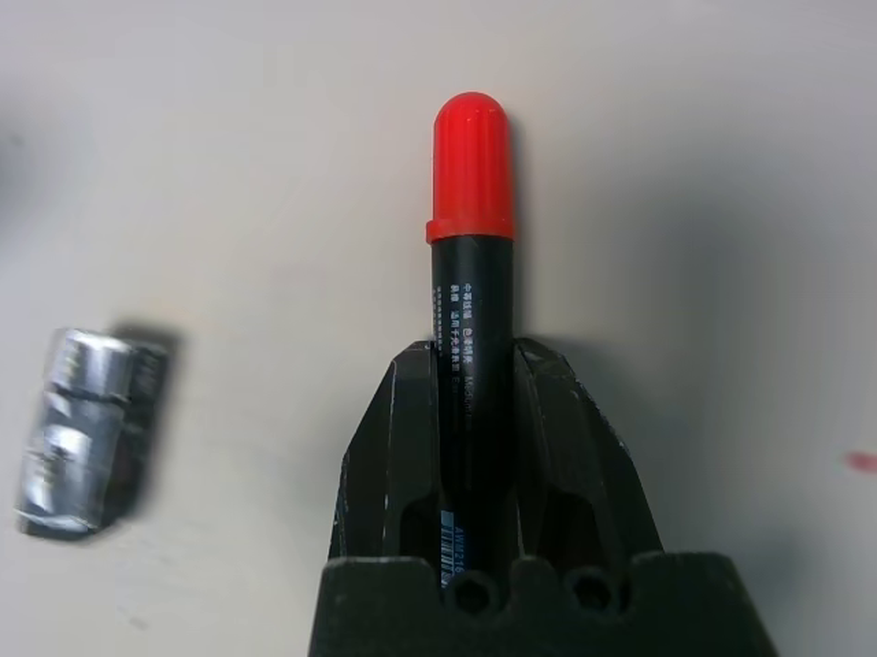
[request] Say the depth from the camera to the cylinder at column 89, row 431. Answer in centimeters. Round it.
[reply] Roughly 11cm.
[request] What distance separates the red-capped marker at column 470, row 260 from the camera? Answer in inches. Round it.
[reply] Roughly 4in.
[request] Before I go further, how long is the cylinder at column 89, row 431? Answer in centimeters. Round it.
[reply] Roughly 4cm.
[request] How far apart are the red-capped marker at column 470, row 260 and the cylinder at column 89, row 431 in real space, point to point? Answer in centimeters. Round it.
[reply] Roughly 9cm.
